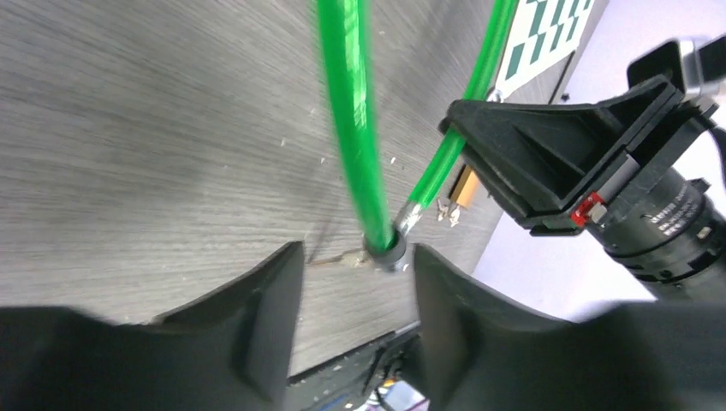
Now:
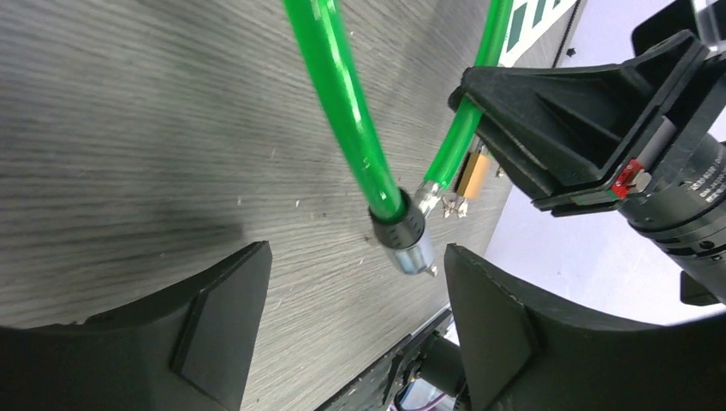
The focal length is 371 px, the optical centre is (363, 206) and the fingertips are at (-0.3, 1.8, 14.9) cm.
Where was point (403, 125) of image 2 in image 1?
[411, 120]
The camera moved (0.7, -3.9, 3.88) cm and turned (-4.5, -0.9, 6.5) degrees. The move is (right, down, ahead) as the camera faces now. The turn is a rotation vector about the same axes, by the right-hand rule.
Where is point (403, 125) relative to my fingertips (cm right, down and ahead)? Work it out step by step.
Same point in image 1: (411, 120)
Lens distortion: small
Corrected for the turn = (411, 120) rotated by (4.5, 0.9, -6.5) degrees = (406, 83)
Shift in y = 83 - 125 = -42 px
Pixels from centre = 83 - 206 = -123 px
Depth = (focal length · move down - pixels from centre · move ahead) / shift = (371 · (-3.9) - (-123) · 3.88) / (-42) = (-1446.9 - (-477.24)) / (-42) = -969.66 / (-42) = 23.1 cm
Right of the camera = (x - centre x) · depth / focal length = (403 - 363) · 23.1 / 371 = 2.5 cm
Down from the camera = (y - centre y) · depth / focal length = (125 - 206) · 23.1 / 371 = -5.0 cm
From the fingertips = (right, down, depth) - fingertips = (2.5, -5.0, 23.1) - (-0.3, 1.8, 14.9) = (2.8, -6.8, 8.2) cm
Is that point where the fingertips would close? no
